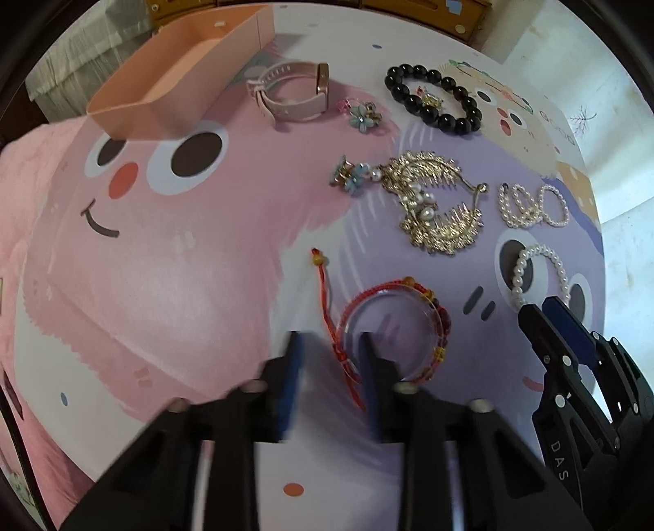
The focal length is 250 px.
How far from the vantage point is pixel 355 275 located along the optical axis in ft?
0.449

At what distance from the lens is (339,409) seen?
0.407 ft

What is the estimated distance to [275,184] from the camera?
0.473 ft

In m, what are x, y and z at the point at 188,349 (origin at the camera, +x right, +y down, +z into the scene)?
(-0.079, 0.042, 0.125)

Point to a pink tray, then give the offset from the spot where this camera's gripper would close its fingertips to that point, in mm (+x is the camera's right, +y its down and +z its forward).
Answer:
(164, 94), offset (-104, -152, -27)

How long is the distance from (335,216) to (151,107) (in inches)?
5.89

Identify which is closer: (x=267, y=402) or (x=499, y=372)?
(x=267, y=402)

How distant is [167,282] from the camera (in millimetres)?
131

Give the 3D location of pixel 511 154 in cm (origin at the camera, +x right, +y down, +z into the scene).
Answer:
(17.1, -11.3, 16.5)

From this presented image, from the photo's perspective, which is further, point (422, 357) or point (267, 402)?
point (422, 357)

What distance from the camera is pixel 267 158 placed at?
147mm

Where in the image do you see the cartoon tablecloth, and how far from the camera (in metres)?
(164,266), 0.132 metres

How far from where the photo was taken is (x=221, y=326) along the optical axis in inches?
5.05

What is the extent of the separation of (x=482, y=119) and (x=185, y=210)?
0.264 metres

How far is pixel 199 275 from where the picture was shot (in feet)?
0.434

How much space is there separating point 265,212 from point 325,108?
0.091 meters

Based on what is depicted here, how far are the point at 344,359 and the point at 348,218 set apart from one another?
0.258 feet

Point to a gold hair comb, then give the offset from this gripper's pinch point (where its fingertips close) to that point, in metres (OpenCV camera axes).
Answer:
(429, 204), offset (0.067, -0.081, 0.016)

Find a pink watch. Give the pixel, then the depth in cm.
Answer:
[286, 94], 16.0 cm

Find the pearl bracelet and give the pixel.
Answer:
(519, 270)

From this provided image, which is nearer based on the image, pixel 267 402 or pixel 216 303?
pixel 267 402

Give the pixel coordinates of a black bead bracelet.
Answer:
(446, 121)

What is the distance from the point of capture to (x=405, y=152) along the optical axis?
0.505 ft
